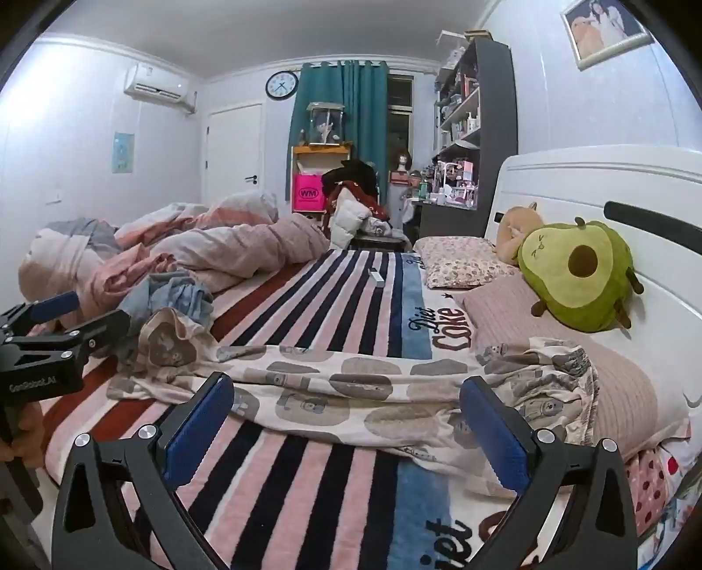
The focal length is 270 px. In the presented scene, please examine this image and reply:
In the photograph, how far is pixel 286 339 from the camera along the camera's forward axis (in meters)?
0.61

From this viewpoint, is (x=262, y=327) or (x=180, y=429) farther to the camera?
(x=262, y=327)

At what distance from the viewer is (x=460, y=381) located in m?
0.42

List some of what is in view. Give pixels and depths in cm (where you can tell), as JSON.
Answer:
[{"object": "avocado plush", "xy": [575, 271], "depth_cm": 46.8}, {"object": "small white remote", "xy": [376, 276], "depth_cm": 99.9}, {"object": "white headboard", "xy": [614, 183]}]

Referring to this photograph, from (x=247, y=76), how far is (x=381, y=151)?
2.10m

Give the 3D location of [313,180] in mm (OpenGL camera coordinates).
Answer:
(-333, 1247, -2670)

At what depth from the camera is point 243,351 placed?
1.739 feet

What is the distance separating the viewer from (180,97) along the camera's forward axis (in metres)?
2.07

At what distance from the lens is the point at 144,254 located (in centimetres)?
58.1

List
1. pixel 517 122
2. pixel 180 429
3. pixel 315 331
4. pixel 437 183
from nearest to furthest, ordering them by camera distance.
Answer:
pixel 180 429, pixel 315 331, pixel 517 122, pixel 437 183

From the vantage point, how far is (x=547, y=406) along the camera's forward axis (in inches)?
11.24

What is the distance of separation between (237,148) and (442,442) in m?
3.65

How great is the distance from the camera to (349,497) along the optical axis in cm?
26.1

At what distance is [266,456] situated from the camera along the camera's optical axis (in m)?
0.31

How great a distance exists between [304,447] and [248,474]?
3.50 inches

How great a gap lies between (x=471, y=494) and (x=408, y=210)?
1.80 metres

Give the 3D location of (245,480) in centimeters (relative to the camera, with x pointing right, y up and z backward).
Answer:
(-12.6, -23.0, -26.7)

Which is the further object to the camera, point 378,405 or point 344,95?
point 344,95
